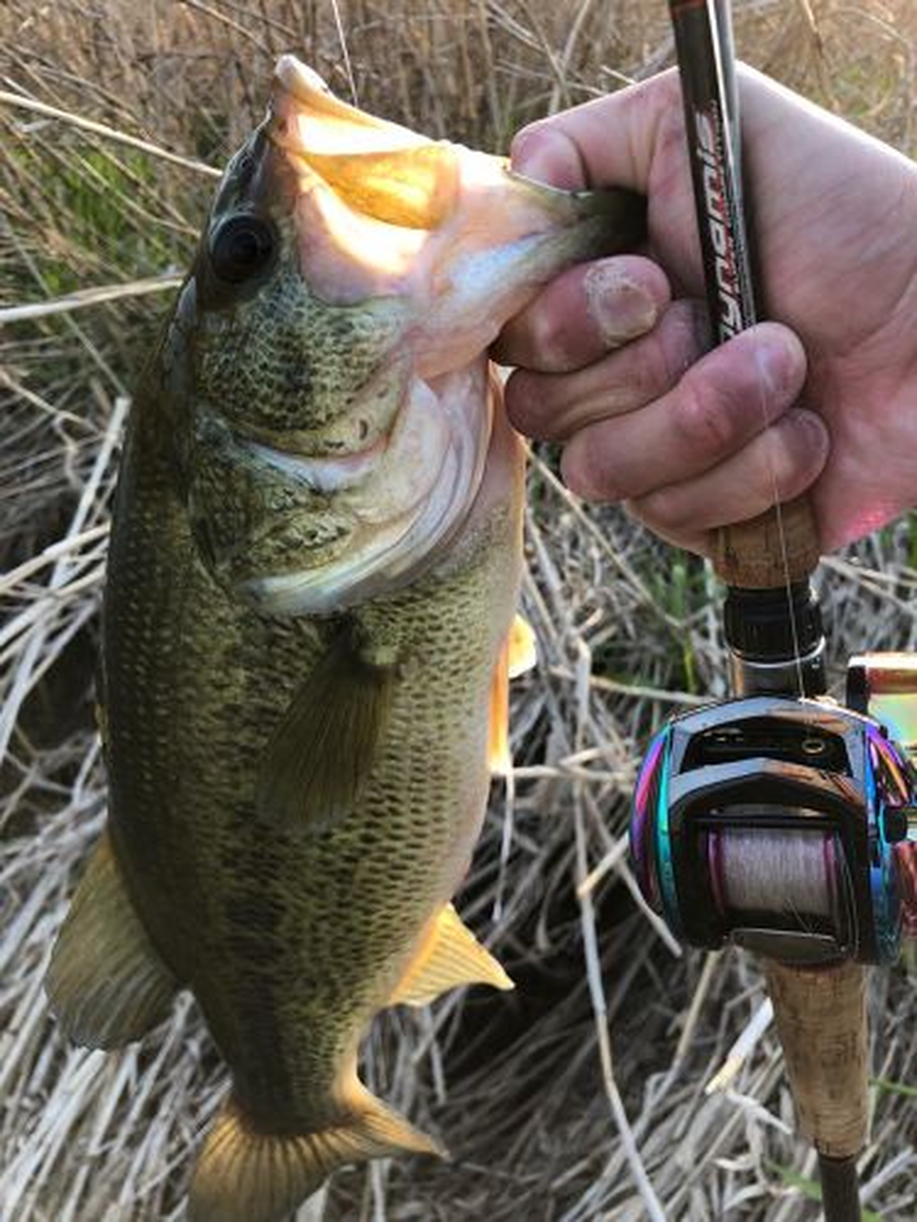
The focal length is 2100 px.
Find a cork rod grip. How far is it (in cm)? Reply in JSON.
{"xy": [825, 1052], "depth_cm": 49.4}
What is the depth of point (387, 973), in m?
0.536
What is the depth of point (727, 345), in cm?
42.5
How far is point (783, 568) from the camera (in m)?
0.445
